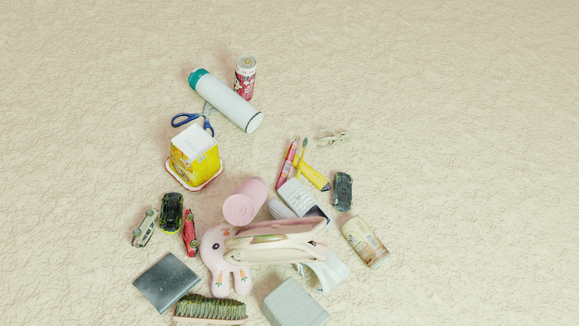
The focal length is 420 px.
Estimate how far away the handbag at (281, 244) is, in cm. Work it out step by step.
Endpoints: (225, 245), (326, 238)
Actual size ~ 18.5 cm
Size in the image = sqrt((326 - 225)**2 + (245 - 238)**2) = 101 px
Depth = focal length * actual size / size in the image = 420 * 18.5 / 101 = 76.9 cm
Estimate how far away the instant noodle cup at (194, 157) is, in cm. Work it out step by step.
Endpoints: (175, 136), (212, 181)
Actual size ~ 13.3 cm
Size in the image = sqrt((212 - 175)**2 + (181 - 136)**2) = 58 px
Depth = focal length * actual size / size in the image = 420 * 13.3 / 58 = 96.3 cm
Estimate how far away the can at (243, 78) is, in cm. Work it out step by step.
Endpoints: (248, 55), (243, 98)
Actual size ~ 11.5 cm
Size in the image = sqrt((248 - 243)**2 + (98 - 55)**2) = 43 px
Depth = focal length * actual size / size in the image = 420 * 11.5 / 43 = 112.3 cm
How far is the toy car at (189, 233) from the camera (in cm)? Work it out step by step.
Endpoints: (186, 209), (194, 257)
Actual size ~ 10.5 cm
Size in the image = sqrt((194 - 186)**2 + (257 - 209)**2) = 49 px
Depth = focal length * actual size / size in the image = 420 * 10.5 / 49 = 90.0 cm
